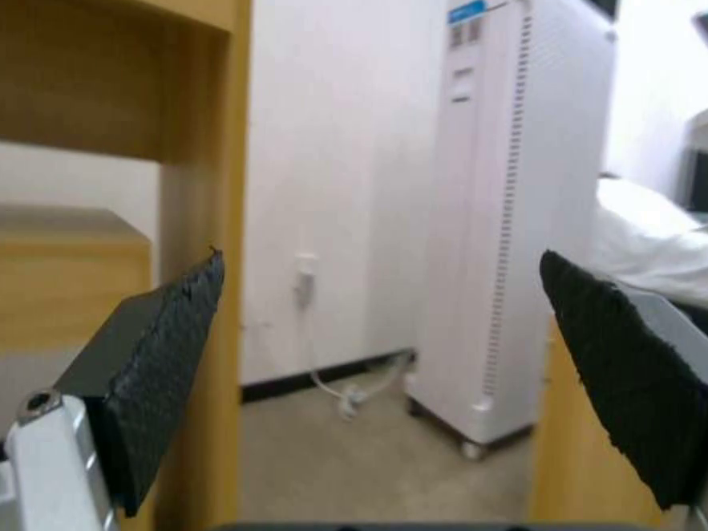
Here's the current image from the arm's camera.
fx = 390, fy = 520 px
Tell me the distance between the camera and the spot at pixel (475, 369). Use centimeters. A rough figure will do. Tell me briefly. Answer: Maybe 114 cm.
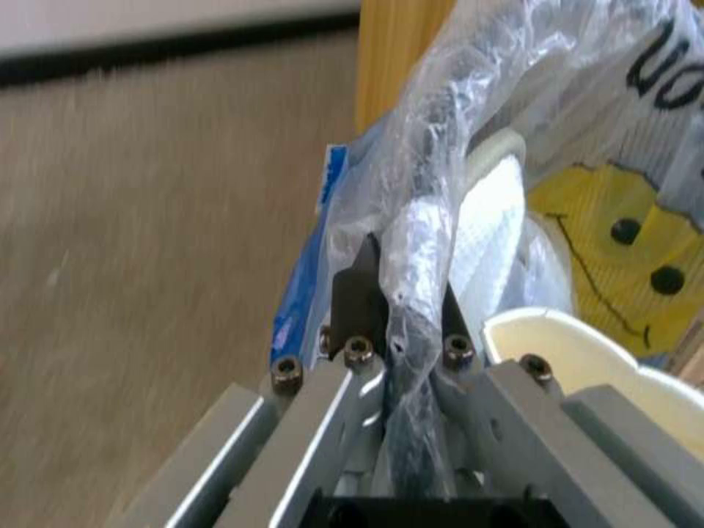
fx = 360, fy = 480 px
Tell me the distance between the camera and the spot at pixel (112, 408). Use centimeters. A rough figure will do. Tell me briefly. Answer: Maybe 42 cm.
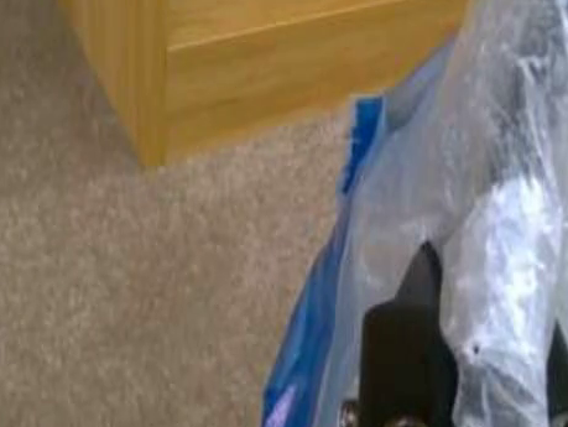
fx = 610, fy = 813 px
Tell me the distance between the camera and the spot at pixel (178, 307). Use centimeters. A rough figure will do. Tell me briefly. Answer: Maybe 49 cm.
